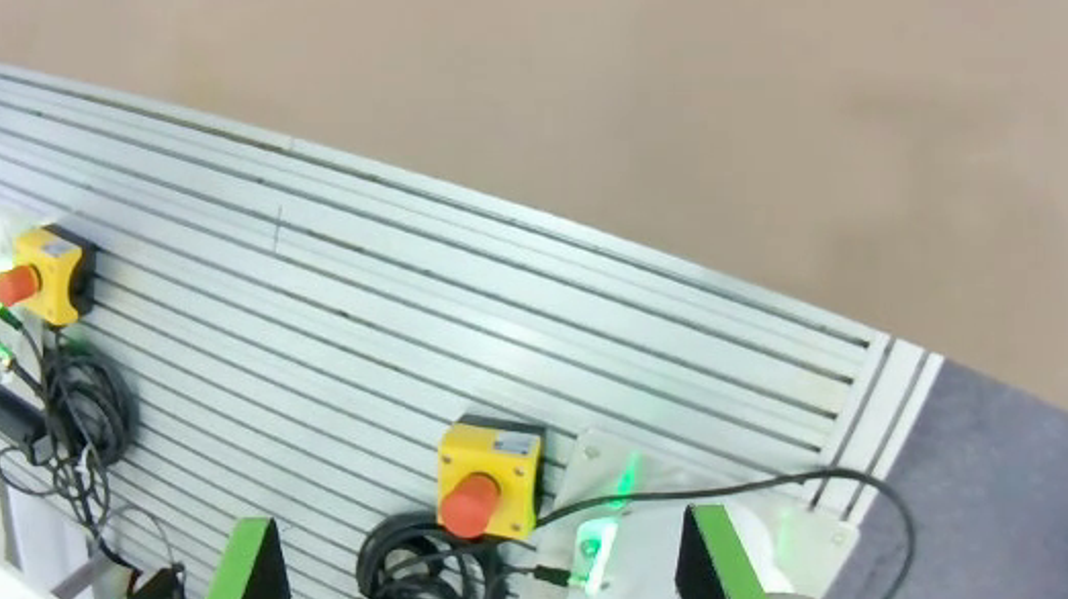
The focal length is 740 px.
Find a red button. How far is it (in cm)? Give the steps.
Location: (467, 508)
Edge pixels: (454, 534), (483, 475)
Size in pixels = sqrt((483 - 454)^2 + (534 - 475)^2) = 66 px
Actual size ≈ 4.9 cm
Depth = focal length * actual size / size in pixels = 740 * 4.9 / 66 = 54.9 cm
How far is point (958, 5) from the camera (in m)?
0.286
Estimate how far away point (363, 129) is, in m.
0.413
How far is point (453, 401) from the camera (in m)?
0.611
